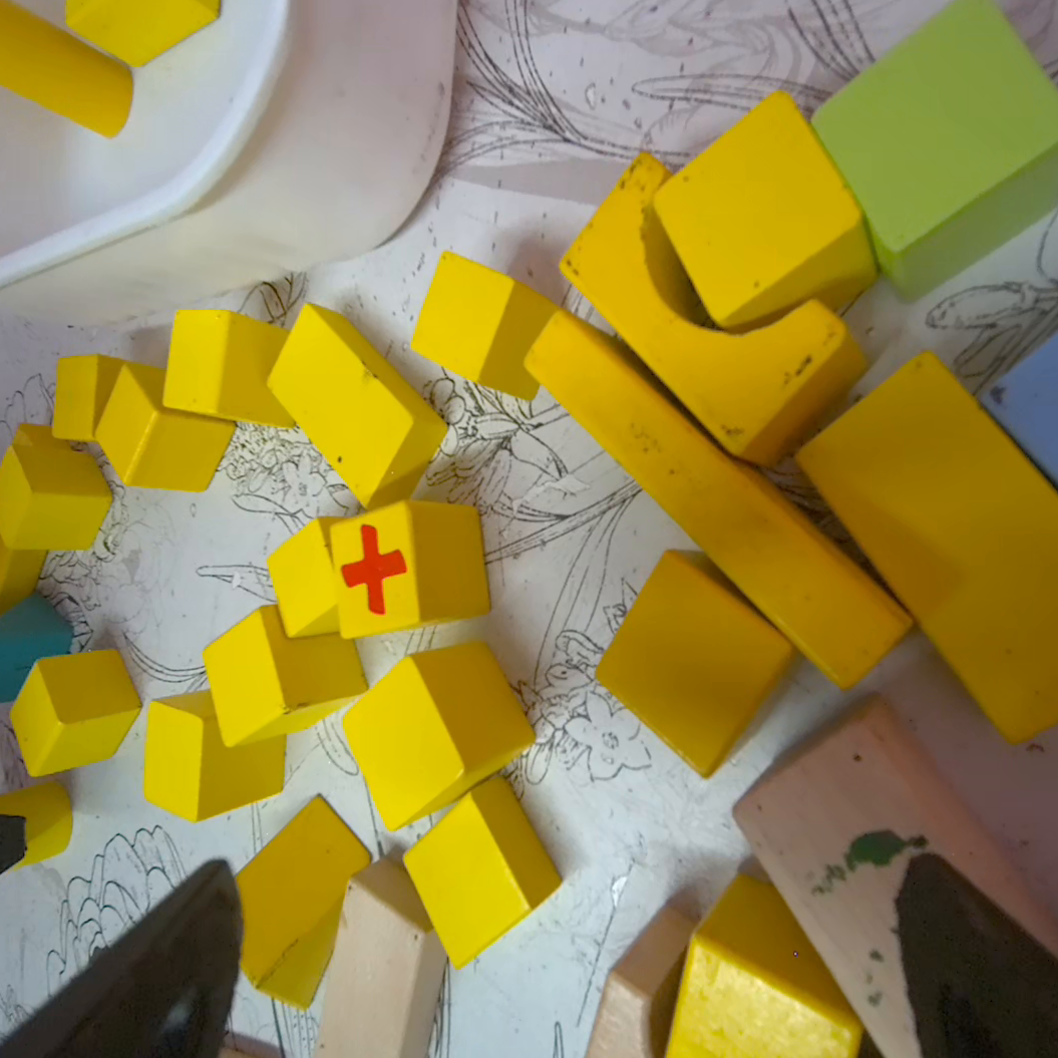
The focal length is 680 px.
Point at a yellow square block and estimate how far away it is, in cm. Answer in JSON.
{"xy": [479, 866], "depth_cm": 16.9}
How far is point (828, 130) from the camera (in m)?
0.120
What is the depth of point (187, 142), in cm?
27.2
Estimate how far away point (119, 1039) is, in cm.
7.2
